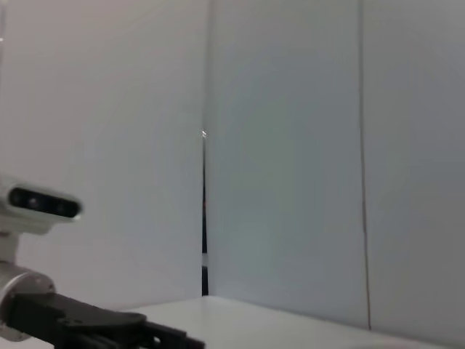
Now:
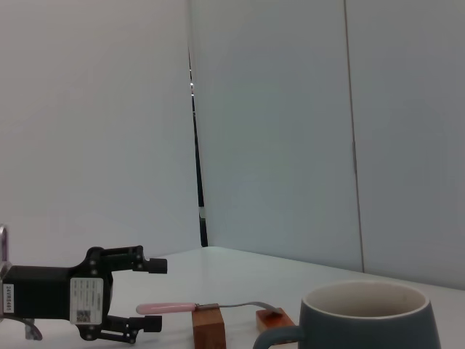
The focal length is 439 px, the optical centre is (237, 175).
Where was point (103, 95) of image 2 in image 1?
[114, 141]
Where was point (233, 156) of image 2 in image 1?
[239, 205]
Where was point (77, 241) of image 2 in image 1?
[78, 286]
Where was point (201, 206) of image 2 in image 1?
[204, 252]
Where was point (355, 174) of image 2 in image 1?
[362, 228]
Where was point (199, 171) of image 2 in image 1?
[203, 218]
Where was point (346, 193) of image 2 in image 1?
[352, 246]
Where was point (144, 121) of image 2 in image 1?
[153, 167]
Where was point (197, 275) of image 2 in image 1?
[201, 326]
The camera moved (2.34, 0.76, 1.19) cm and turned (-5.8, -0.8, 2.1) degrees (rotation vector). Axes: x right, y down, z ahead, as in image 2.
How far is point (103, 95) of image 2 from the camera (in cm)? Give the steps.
Same point in image 1: (114, 141)
Lens distortion: small
Without the rotation = (114, 141) rotated by (5.8, 0.8, -2.1) degrees = (117, 101)
Parallax in x = 117 - 103 = 14 px
Pixels from centre = 117 - 237 = -120 px
Depth = (focal length * move right - pixels from centre * move ahead) / parallax = (439 * 2.34 - (-120) * 1.19) / 14 = (1027.26 - (-142.8)) / 14 = 1170.06 / 14 = 83.6 cm
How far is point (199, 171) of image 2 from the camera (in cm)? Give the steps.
Same point in image 1: (203, 218)
Lens distortion: small
Without the rotation = (203, 218) rotated by (5.8, 0.8, -2.1) degrees = (210, 175)
Parallax in x = 210 - 199 = 11 px
Pixels from centre = 210 - 237 = -27 px
Depth = (focal length * move right - pixels from centre * move ahead) / parallax = (439 * 2.34 - (-27) * 1.19) / 11 = (1027.26 - (-32.13)) / 11 = 1059.39 / 11 = 96.3 cm
